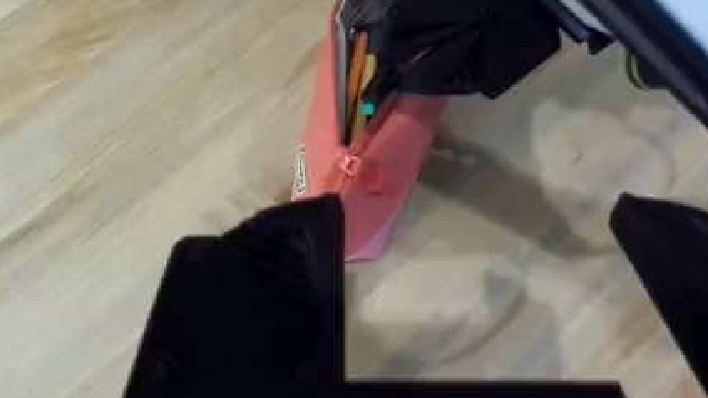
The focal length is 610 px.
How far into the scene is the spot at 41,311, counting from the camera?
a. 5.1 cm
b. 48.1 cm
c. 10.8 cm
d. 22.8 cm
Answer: b
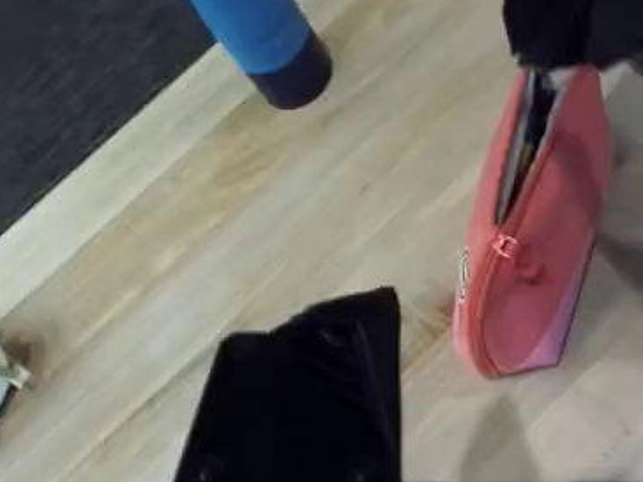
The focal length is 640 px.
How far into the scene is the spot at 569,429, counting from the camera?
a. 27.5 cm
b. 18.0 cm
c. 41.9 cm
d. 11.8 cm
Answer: c
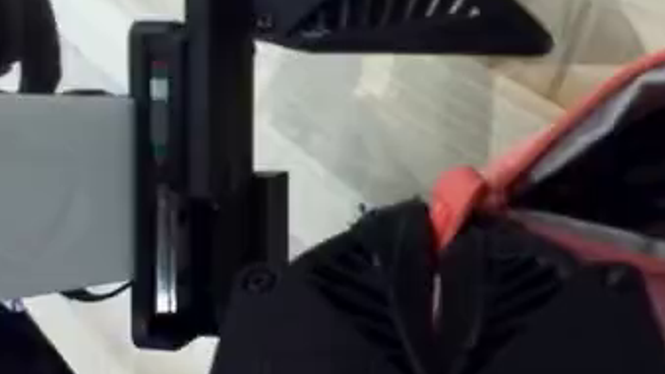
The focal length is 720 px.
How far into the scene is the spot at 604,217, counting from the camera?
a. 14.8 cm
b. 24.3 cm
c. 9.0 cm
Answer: b
